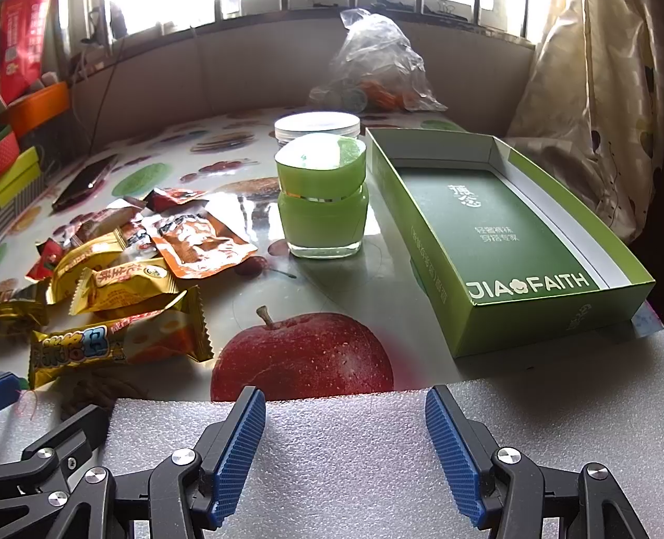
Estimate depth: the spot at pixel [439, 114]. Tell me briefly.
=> Around 0.521 m.
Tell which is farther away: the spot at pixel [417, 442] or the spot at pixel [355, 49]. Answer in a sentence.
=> That's the spot at pixel [355, 49].
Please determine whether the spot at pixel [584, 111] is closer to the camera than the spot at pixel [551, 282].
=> nope
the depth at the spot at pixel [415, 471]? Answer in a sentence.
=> Its depth is about 0.096 m.
